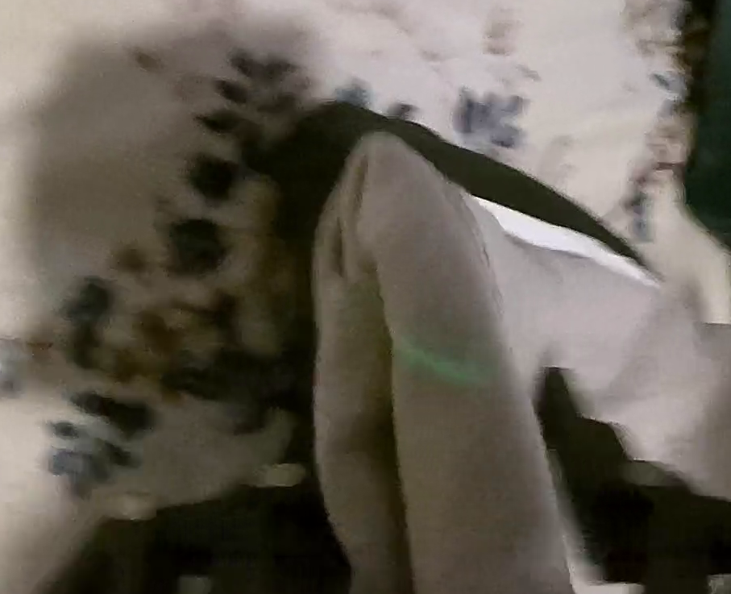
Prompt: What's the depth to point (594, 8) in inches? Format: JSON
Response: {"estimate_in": 10.8}

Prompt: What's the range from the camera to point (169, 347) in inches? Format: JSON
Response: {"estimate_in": 6.2}

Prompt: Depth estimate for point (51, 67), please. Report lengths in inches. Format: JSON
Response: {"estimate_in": 5.0}

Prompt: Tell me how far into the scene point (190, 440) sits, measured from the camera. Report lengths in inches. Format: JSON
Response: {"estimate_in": 6.3}

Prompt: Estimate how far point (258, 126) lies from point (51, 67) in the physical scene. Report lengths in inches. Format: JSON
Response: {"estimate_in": 3.3}

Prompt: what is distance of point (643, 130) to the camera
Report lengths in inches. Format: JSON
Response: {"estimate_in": 12.0}

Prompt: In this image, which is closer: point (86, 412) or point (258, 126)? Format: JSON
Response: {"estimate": "point (86, 412)"}

